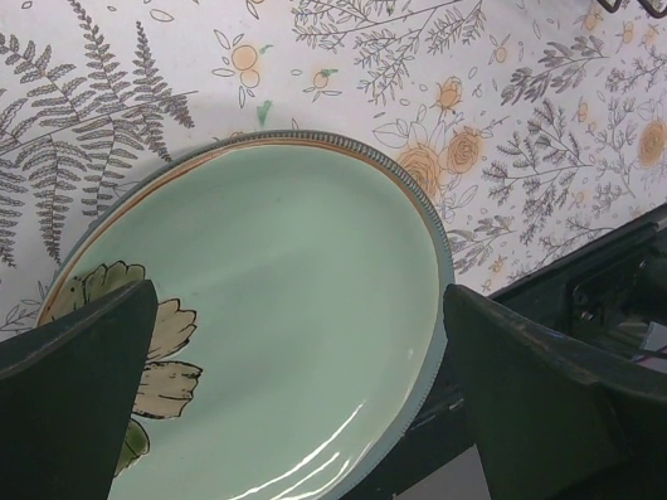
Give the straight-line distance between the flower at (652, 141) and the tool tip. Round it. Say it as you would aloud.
sixteen inches
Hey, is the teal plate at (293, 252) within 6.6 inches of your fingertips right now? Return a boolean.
true
